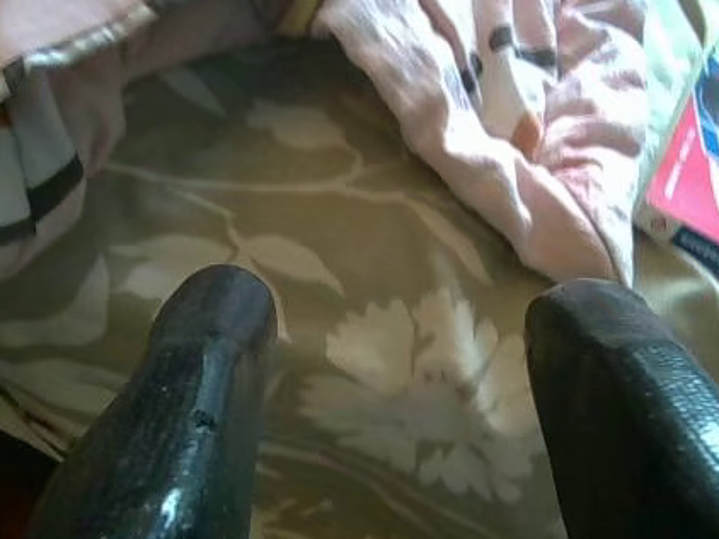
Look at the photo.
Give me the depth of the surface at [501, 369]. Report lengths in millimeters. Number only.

264

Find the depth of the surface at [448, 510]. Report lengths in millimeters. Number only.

317

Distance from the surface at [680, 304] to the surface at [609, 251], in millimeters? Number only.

38

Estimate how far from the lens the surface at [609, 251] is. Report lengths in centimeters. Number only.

25.8

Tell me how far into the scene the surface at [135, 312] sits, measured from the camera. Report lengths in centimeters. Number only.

26.9

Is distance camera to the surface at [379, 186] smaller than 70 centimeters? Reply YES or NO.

YES.

